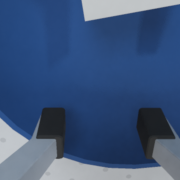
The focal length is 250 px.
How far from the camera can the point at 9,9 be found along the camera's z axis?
108 mm

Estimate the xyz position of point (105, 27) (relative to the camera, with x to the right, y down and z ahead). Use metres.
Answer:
(0.007, -0.030, 0.122)

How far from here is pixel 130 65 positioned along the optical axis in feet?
0.435

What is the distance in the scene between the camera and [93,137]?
13.3cm

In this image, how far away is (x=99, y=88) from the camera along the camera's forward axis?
0.447ft

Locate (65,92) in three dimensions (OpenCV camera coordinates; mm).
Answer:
(-13, 1, 131)

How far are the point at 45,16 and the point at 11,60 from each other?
0.026 m

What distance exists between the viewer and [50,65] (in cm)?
12.6

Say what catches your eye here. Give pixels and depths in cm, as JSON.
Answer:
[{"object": "bowl", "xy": [103, 71], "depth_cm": 13.3}]

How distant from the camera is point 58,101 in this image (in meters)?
0.129

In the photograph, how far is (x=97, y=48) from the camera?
0.417ft

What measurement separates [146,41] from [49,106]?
0.059m

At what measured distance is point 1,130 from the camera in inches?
6.04
